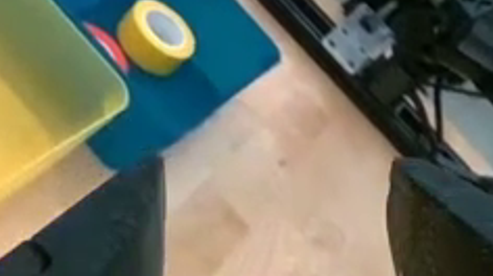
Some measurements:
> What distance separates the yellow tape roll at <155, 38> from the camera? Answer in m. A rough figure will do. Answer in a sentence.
The yellow tape roll at <155, 38> has a depth from the camera of 0.53 metres.
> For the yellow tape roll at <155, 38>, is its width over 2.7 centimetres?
yes
